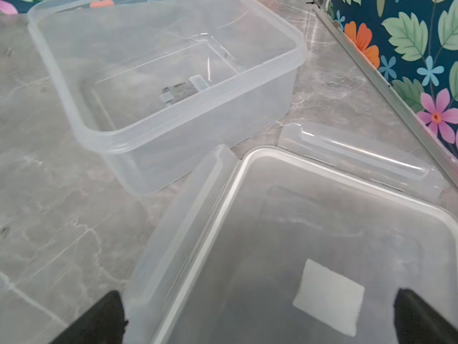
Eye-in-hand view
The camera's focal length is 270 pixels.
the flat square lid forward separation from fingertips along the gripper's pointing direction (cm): 8
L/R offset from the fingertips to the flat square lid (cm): right 4
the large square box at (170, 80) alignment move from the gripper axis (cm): left 9, then up 2
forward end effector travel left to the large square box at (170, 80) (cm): 23
